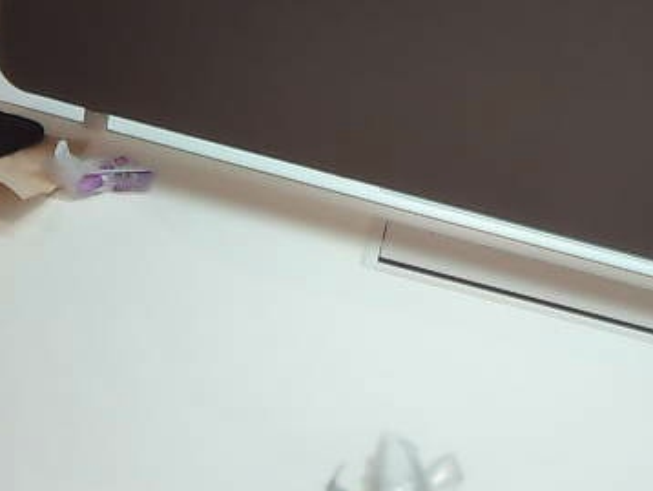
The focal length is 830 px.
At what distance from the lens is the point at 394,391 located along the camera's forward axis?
58.5cm

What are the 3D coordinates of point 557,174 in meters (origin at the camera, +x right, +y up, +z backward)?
(0.236, 0.073, -0.825)

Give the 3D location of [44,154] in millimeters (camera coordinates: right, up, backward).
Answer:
(-258, 85, -808)

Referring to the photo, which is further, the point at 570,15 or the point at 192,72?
the point at 192,72

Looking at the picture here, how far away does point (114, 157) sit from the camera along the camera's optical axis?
0.82 metres

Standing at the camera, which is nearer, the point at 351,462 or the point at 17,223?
the point at 351,462

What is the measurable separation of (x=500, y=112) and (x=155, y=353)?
1.375 feet

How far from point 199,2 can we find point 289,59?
9.9 cm

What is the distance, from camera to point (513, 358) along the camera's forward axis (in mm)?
655

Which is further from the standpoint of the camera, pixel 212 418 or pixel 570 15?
pixel 570 15

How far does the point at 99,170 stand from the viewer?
0.78 meters

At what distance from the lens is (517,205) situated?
85.0 cm

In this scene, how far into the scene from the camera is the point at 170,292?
0.64 metres

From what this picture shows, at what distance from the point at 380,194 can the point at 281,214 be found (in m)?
0.14

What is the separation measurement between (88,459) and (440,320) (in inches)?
12.14

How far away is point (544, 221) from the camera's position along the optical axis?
0.85 metres

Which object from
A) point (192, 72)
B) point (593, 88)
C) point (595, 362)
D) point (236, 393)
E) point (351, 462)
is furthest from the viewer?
point (192, 72)

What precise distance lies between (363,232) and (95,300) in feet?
0.92

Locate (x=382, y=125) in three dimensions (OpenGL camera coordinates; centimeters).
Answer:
(5.6, 12.2, -83.6)

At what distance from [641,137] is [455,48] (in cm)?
20.7

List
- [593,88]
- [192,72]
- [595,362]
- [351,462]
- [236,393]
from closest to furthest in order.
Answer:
[351,462] → [236,393] → [595,362] → [593,88] → [192,72]

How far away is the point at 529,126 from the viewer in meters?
0.81

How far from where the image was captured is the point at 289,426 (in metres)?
0.53
